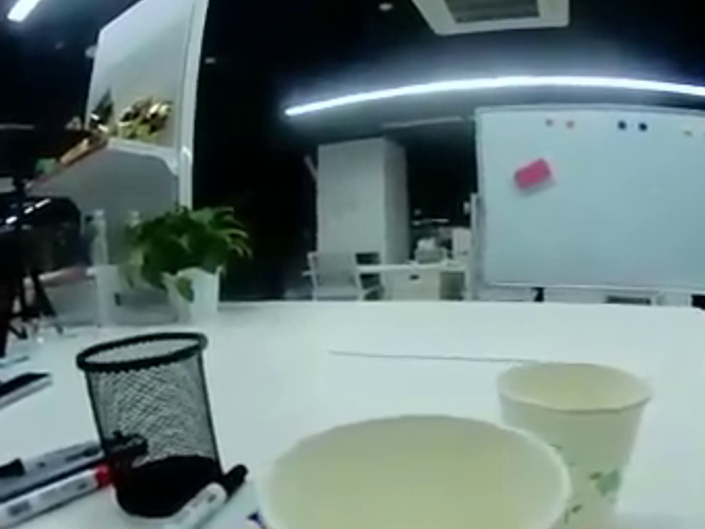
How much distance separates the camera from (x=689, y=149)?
1017mm

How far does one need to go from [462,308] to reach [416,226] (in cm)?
549.3

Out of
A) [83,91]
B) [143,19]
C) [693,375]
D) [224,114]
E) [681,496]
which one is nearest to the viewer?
[681,496]

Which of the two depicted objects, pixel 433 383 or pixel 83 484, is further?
pixel 433 383

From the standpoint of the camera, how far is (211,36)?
302.3 cm

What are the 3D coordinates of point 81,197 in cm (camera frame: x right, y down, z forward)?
(-113.0, -31.8, 154.9)

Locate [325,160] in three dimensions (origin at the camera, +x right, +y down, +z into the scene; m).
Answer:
(-0.428, -1.578, 6.455)

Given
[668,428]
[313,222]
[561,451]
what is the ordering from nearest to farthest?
[561,451] → [668,428] → [313,222]

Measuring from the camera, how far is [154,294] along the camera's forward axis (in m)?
1.10

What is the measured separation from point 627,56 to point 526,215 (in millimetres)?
3020

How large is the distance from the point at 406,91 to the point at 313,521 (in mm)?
4494

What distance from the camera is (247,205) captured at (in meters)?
5.37

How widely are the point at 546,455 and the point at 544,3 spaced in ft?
9.73

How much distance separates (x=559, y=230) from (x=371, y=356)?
90.4 centimetres

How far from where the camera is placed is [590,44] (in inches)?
114.85

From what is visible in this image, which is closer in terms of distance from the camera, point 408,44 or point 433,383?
point 433,383

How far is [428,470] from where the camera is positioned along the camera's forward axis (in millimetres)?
111

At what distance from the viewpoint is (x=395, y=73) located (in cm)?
388.3

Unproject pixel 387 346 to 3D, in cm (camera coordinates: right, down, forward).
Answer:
(5.3, 12.5, 65.9)

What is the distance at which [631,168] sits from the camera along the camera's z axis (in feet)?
3.66

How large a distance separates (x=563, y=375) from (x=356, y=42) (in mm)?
3632

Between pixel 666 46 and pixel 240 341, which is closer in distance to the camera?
pixel 240 341

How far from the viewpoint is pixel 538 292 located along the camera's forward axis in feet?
4.23
